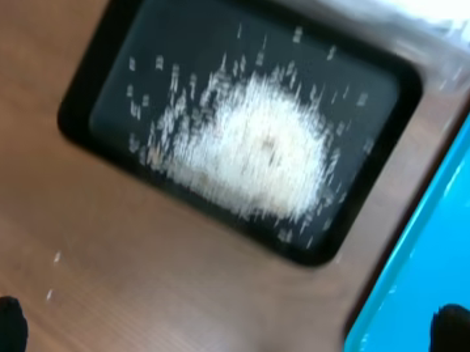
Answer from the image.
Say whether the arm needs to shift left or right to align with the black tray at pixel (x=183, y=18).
Left.

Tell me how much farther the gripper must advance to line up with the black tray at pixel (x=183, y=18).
34.1 cm.

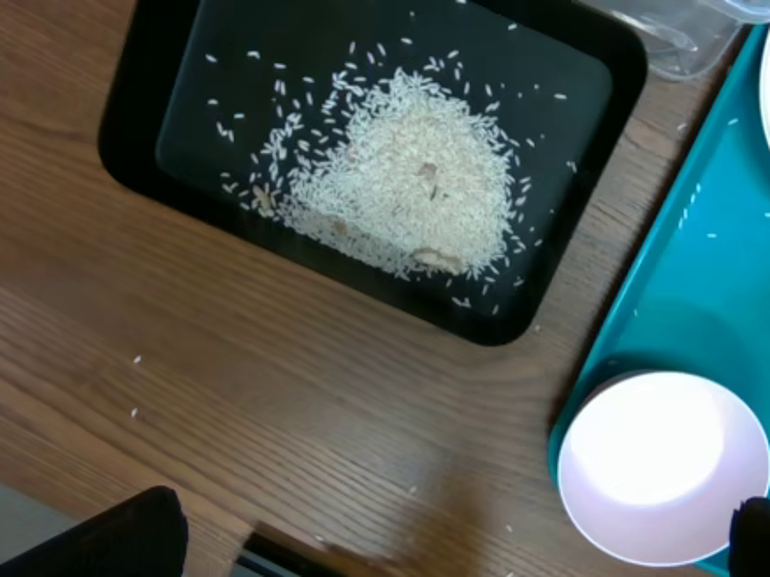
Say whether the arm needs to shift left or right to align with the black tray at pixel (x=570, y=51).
Right.

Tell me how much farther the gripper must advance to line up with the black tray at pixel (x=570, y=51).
29.1 cm.

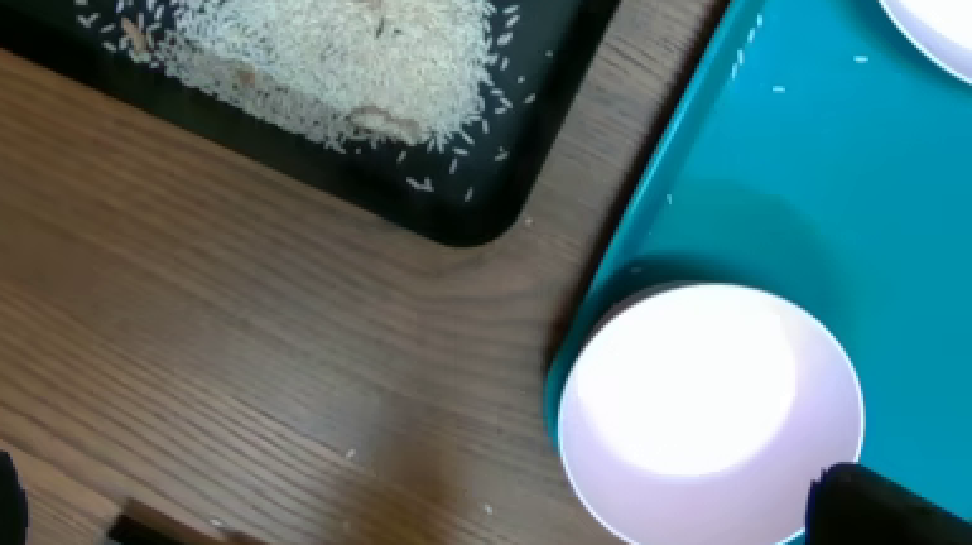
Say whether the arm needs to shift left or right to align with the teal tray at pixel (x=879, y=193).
Right.

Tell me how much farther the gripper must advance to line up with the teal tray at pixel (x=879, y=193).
24.4 cm.

